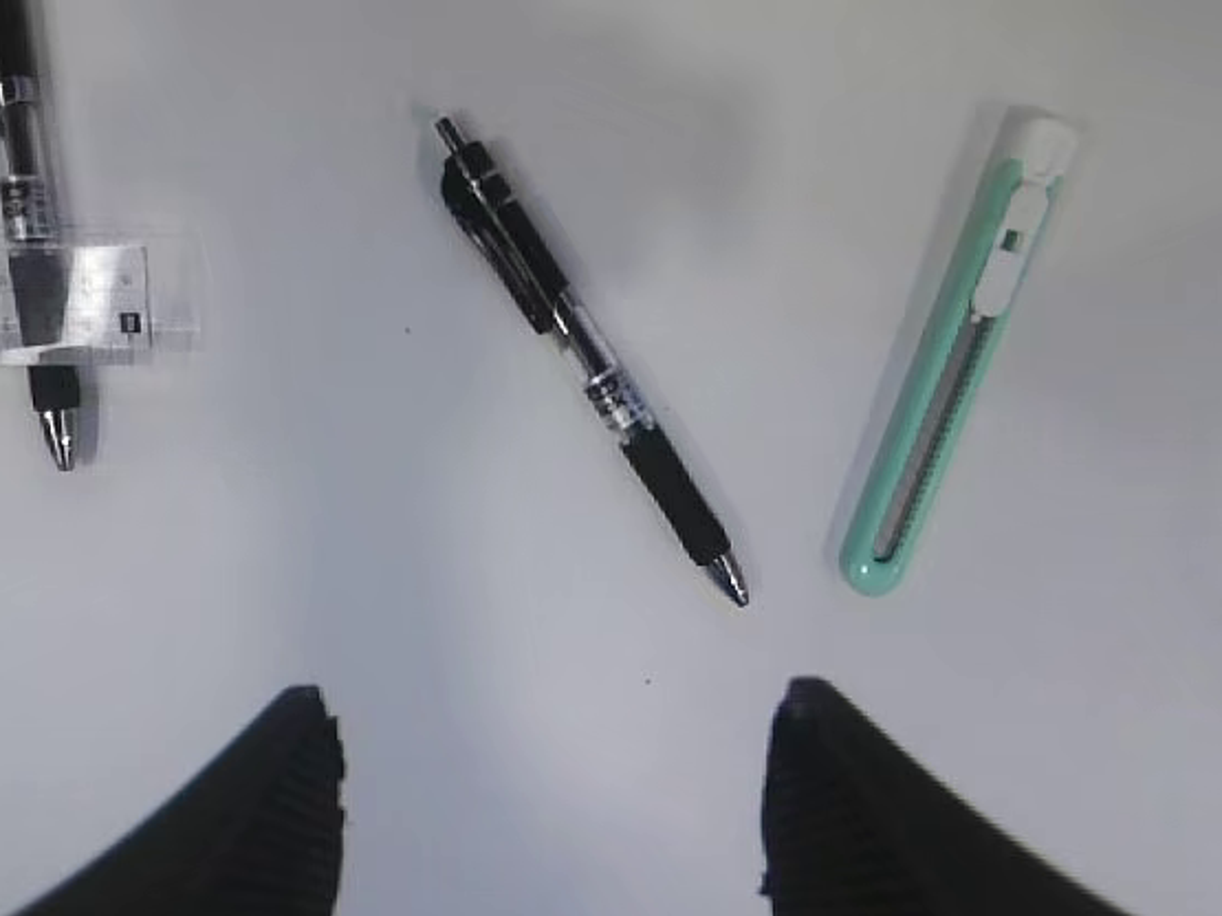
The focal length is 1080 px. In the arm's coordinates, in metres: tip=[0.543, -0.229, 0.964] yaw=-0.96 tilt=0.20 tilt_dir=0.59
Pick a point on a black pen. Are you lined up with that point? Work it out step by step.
Black pen: pixel (476, 192)
Where the gripper would land: (530, 437)
Error right in the image ≈ -0.012 m
Error up in the image ≈ 0.062 m
Image right, in the arm's axes = (cos(yaw), sin(yaw)) = (cos(-0.96), sin(-0.96)) = (0.574, -0.819)
Image up, in the arm's axes = (-sin(yaw), cos(yaw)) = (0.819, 0.574)
Move = error right × image right + error up × image up = -0.012 × (0.574, -0.819) + 0.062 × (0.819, 0.574) = (0.044, 0.045) m
Goal = tip + move = (0.543, -0.229) + (0.044, 0.045) = (0.587, -0.184) m
Distance to move = √(0.044² + 0.045²) = 0.063 m
Lined up (within 0.02 m)? 0.063 ≥ 0.02, so no
